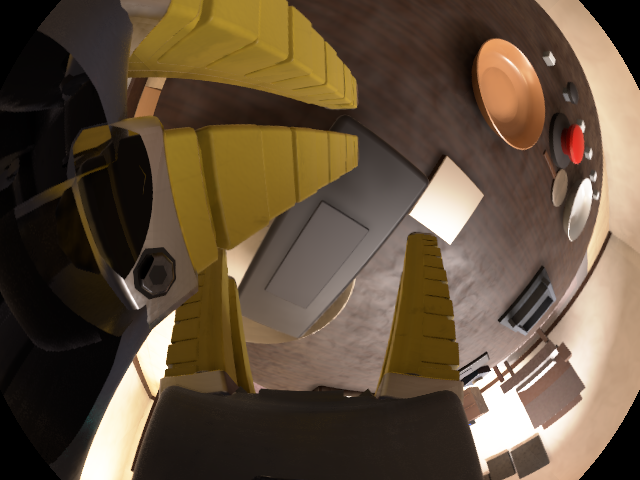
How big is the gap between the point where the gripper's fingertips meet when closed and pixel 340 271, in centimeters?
6.3

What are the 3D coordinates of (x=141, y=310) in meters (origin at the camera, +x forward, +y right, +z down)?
(0.013, -0.015, 0.006)

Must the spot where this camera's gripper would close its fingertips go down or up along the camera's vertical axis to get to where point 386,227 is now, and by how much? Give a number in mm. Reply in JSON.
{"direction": "up", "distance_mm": 27}

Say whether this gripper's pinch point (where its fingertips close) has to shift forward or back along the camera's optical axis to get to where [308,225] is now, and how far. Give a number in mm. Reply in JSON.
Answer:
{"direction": "forward", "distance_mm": 32}

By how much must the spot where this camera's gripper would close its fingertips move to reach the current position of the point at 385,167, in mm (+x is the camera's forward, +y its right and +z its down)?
(14, 56, -75)

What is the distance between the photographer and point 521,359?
7.582ft

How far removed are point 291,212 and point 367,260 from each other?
0.084 m

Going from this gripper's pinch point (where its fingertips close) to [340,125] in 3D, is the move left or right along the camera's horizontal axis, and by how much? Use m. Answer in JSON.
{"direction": "right", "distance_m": 0.019}

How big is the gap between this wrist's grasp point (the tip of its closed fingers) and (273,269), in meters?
0.069

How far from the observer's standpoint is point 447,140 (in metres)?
0.209

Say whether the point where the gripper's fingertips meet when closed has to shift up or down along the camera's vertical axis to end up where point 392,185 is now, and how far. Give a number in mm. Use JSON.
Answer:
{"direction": "up", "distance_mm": 62}

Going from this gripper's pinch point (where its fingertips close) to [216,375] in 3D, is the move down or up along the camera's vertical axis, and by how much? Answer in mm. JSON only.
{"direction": "down", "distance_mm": 25}

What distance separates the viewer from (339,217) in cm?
17.5

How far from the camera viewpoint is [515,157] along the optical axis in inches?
8.29

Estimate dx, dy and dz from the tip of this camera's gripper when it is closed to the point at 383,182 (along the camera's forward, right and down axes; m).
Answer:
(0.019, 0.055, -0.064)

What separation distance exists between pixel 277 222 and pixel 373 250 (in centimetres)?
9.1

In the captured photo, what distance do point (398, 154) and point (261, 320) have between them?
225 mm

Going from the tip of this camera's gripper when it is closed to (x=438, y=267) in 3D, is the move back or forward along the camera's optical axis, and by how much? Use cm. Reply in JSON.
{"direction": "back", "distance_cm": 5.1}

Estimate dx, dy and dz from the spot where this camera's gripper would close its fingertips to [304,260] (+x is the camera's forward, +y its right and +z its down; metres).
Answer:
(0.047, -0.011, 0.002)

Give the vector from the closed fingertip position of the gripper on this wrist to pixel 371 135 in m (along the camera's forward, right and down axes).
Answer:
(0.003, 0.043, -0.098)
